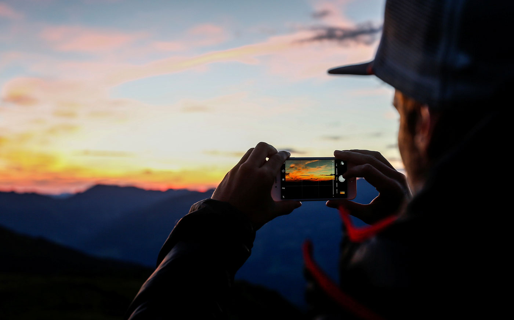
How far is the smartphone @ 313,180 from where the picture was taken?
about 765 millimetres
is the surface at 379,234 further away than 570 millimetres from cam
nope
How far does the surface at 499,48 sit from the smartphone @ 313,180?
about 452 millimetres
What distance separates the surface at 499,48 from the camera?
about 336 millimetres
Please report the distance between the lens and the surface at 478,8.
about 336 millimetres
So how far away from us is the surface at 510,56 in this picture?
about 336 millimetres
